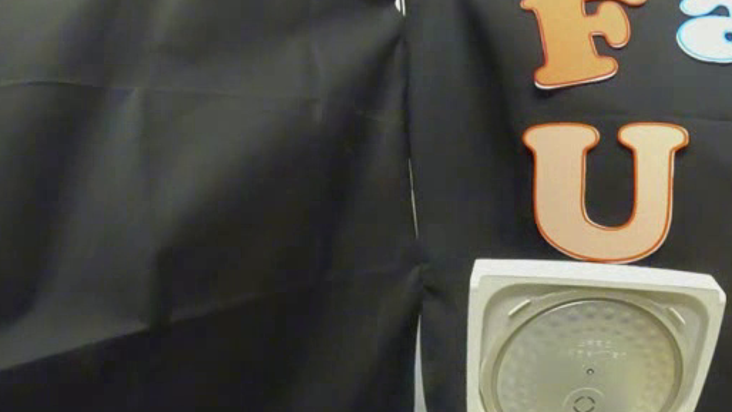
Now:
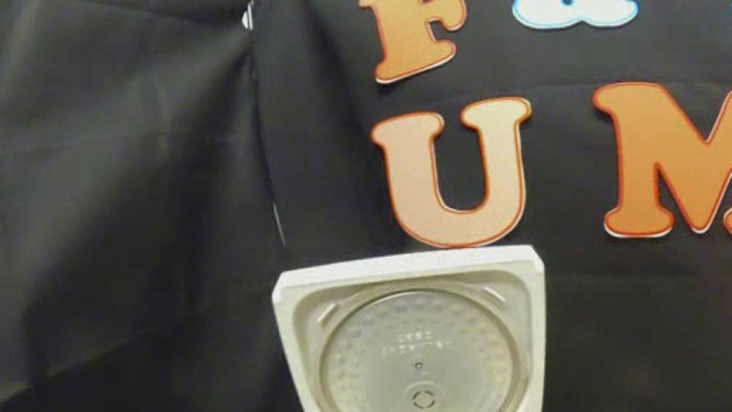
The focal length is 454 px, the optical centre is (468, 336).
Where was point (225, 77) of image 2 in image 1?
[379, 56]
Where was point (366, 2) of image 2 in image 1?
[528, 5]
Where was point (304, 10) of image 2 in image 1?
[459, 3]
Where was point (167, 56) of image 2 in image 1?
[325, 25]
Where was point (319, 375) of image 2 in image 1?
[492, 366]
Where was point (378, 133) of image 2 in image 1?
[530, 137]
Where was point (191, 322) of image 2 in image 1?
[317, 293]
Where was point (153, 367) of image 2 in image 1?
[272, 330]
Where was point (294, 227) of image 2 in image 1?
[429, 215]
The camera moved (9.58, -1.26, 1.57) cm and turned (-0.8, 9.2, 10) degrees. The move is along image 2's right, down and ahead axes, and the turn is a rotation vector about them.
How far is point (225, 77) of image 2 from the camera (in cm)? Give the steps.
Same point in image 1: (379, 56)
Lens distortion: too large to triangulate
Depth ≈ 77.9 cm
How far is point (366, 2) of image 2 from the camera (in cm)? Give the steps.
Same point in image 1: (528, 5)
Lens distortion: too large to triangulate
Depth ≈ 75.4 cm
